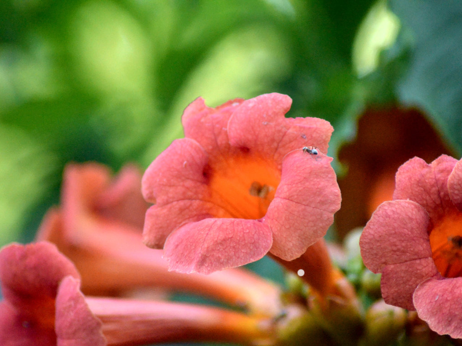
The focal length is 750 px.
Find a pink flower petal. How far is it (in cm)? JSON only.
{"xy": [302, 204], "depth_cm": 14.1}
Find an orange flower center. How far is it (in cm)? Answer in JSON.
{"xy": [242, 184], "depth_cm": 16.6}
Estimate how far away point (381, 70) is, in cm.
21.2
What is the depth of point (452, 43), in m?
0.196
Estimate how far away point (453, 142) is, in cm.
18.6
